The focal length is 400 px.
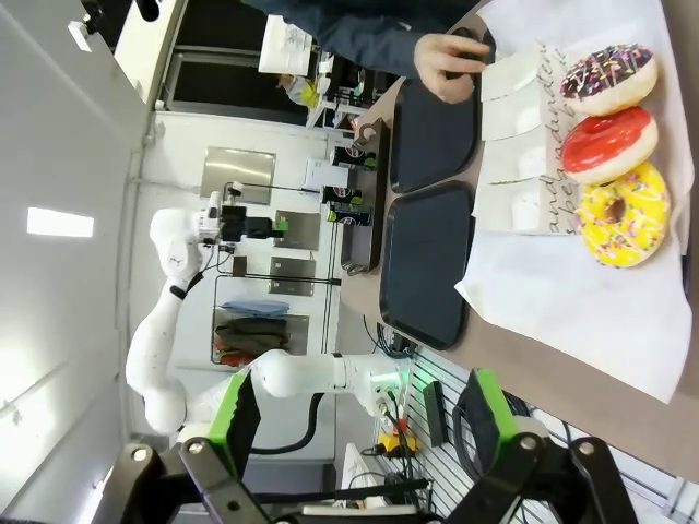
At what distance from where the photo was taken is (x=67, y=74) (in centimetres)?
205.8

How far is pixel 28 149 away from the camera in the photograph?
184.3cm

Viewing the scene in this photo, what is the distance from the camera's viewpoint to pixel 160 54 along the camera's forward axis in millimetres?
3300

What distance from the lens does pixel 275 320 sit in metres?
4.12

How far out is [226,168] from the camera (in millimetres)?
3845

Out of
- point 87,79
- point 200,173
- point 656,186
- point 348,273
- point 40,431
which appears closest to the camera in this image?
point 656,186

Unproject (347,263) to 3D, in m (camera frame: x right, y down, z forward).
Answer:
(-0.007, -0.018, 1.165)

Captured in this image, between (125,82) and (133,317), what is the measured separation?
7.806 feet

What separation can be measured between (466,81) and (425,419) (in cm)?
77.4

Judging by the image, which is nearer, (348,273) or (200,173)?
(348,273)

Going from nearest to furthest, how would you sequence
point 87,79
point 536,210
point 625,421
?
point 625,421, point 536,210, point 87,79

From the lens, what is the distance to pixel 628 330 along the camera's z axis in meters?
0.27

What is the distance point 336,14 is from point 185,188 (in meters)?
3.59

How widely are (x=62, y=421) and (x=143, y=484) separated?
332.3cm

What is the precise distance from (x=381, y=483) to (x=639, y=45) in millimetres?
1264

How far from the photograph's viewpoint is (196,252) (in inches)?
36.33

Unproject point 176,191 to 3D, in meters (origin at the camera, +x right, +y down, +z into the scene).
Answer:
(-1.785, -0.802, 3.742)

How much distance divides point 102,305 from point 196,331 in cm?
109.1

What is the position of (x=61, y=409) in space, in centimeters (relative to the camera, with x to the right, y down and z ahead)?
(-223.0, 108.4, 234.0)

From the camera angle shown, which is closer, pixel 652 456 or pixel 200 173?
pixel 652 456

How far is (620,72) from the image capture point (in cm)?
23.1

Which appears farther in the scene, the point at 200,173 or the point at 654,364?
the point at 200,173

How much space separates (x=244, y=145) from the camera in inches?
151.91
